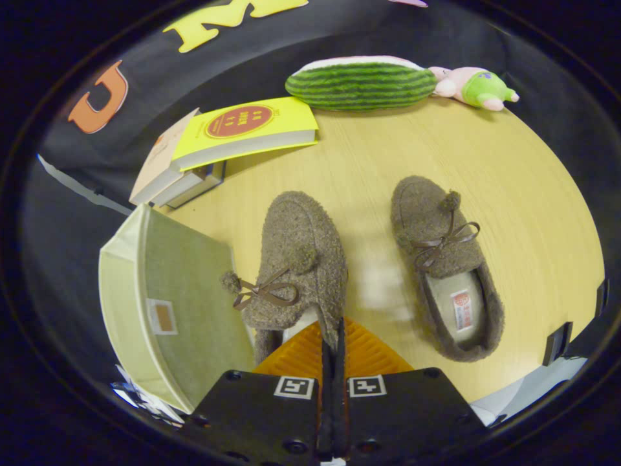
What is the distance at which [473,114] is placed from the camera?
0.910ft

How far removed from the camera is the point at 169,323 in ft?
0.512

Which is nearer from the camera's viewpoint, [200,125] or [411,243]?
[411,243]

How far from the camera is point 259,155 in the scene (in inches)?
15.64

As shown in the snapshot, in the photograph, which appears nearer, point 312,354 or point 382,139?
point 312,354

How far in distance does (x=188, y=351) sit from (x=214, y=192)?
0.345 metres

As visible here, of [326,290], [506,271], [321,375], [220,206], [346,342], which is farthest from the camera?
[220,206]

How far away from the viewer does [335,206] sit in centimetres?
29.9

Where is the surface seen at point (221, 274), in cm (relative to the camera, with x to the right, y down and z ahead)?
(-12.6, 6.4, 27.5)

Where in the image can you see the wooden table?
(525,194)

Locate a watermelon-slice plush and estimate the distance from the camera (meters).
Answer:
[360, 84], 0.270 meters

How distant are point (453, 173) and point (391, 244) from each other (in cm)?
16.6

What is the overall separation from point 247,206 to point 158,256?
0.198m

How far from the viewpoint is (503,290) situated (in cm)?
17.8

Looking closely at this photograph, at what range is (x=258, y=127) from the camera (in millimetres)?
333

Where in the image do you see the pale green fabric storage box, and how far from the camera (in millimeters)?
(183, 290), 197 millimeters

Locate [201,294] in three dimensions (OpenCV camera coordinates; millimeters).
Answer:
(-133, 81, 221)

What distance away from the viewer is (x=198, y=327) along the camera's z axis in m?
0.188

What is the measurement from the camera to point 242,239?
33.4cm

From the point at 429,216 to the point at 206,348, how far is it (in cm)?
28.8
